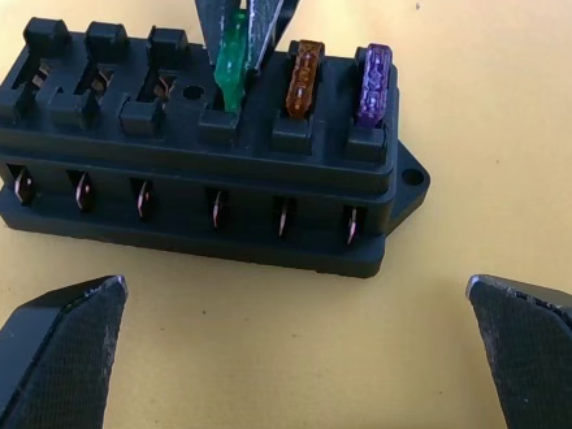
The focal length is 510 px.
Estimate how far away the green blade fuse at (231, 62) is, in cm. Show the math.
Real span ≈ 2.0 cm
Edges: (224, 110), (240, 8)
Span in the image = √((240 − 224)² + (110 − 8)²) = 103 px
Depth = focal length × real span ÷ span in the image = 510 × 2.0 ÷ 103 = 9.9 cm
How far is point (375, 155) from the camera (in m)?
0.099
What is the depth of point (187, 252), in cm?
12.2
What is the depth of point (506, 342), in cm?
8.8
